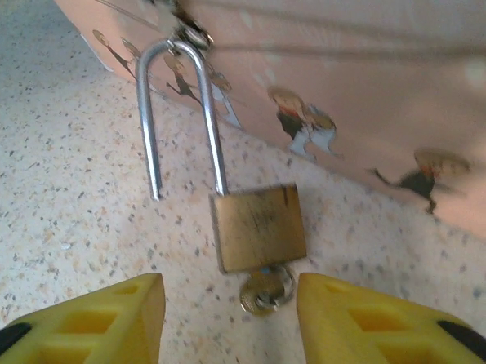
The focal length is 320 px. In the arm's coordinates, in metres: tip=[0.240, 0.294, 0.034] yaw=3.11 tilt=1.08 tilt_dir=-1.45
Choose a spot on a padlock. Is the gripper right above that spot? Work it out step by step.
Padlock: at (258, 227)
Spot straight below the gripper: (246, 303)
Error right in the picture ≈ 0.009 m
Error up in the picture ≈ 0.019 m
Picture right, in the arm's axes = (cos(yaw), sin(yaw)) = (cos(3.11), sin(3.11)) = (-1.000, 0.032)
Picture up, in the arm's axes = (-sin(yaw), cos(yaw)) = (-0.032, -1.000)
Move = error right · picture right + error up · picture up = 0.009 · (-1.000, 0.032) + 0.019 · (-0.032, -1.000) = (-0.010, -0.019) m
New position = tip + move = (0.240, 0.294) + (-0.010, -0.019) = (0.230, 0.275) m
Distance to move = √((-0.010)² + (-0.019)²) = 0.021 m
Lined up (within 0.02 m)? 0.021 ≥ 0.02, so no
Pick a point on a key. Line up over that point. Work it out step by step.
Key: at (265, 288)
Spot straight below the gripper: (246, 303)
Error right in the picture ≈ 0.007 m
Error up in the picture ≈ 0.004 m
Picture right, in the arm's axes = (cos(yaw), sin(yaw)) = (cos(3.11), sin(3.11)) = (-1.000, 0.032)
Picture up, in the arm's axes = (-sin(yaw), cos(yaw)) = (-0.032, -1.000)
Move = error right · picture right + error up · picture up = 0.007 · (-1.000, 0.032) + 0.004 · (-0.032, -1.000) = (-0.007, -0.004) m
New position = tip + move = (0.240, 0.294) + (-0.007, -0.004) = (0.233, 0.290) m
Distance to move = √((-0.007)² + (-0.004)²) = 0.008 m
Already lined up (within 0.02 m)? 0.008 < 0.02, so yes
